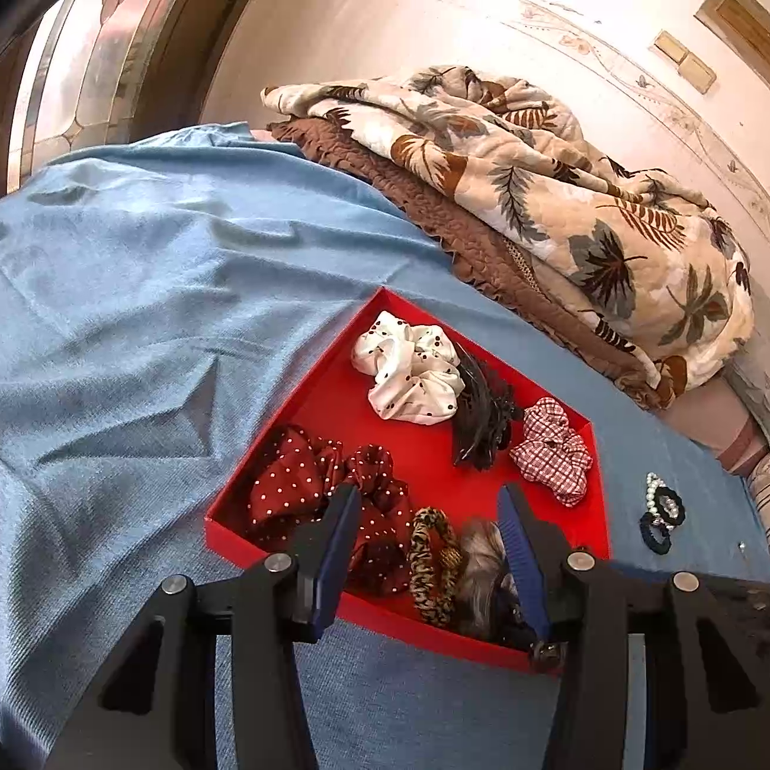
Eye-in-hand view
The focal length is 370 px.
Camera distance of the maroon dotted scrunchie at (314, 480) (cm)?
It's roughly 15.4 centimeters from the lens.

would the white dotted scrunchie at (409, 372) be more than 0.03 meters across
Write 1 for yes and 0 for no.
1

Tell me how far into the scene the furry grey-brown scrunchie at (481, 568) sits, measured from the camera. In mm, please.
Its depth is about 170 millimeters.

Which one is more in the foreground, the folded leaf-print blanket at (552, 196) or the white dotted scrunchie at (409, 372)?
The white dotted scrunchie is nearer.

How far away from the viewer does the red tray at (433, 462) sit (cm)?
About 24.1 centimeters.

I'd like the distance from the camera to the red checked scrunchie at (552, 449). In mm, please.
Roughly 268 millimeters from the viewpoint.

